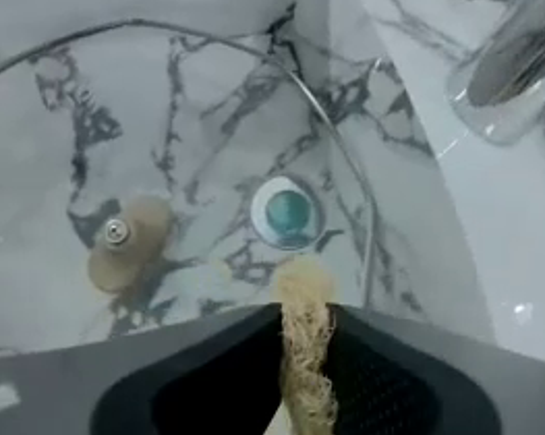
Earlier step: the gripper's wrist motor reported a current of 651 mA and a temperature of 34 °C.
Prompt: how far is the point at (444, 274) from the marble sink seen at (467, 137) in real life
Give it in centimetres. A rough figure will do.
Response: 6 cm

Prompt: please estimate depth for the marble sink seen at (467, 137)
Give it in centimetres. A rough figure will do.
Response: 12 cm

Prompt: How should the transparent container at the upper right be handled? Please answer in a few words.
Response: Gently, without squeezing or dropping it.

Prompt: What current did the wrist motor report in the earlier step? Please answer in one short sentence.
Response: The wrist motor reported a current of 651 mA.

Prompt: What depth does the camera see the point at (471, 135) at, in centimetres? A rough figure will do.
Response: 12 cm

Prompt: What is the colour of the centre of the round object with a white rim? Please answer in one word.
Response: Teal

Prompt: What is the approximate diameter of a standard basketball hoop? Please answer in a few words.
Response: About 46 centimetres (18 inches).

Prompt: Is it more than 10 cm from the camera to the point at (444, 274)?
Response: Yes

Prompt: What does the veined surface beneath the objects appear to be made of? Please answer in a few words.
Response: Marble or a marble-like material.

